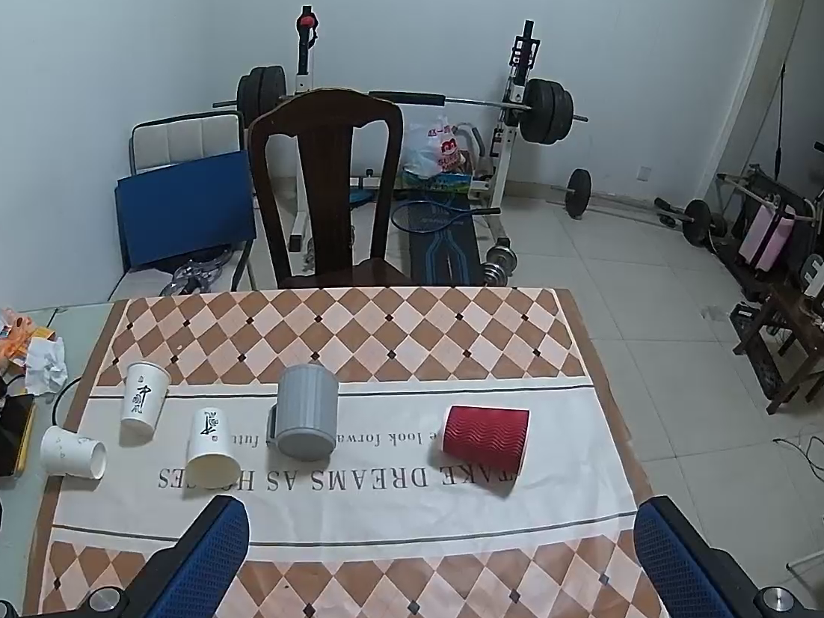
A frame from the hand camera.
Input: If the grey ribbed mug were moved to the other side of the red paper cup, which way would it travel in the picture, right or left?
Output: right
Input: Reading this photo right to left, which comes first, the grey ribbed mug or the red paper cup?
Output: the red paper cup
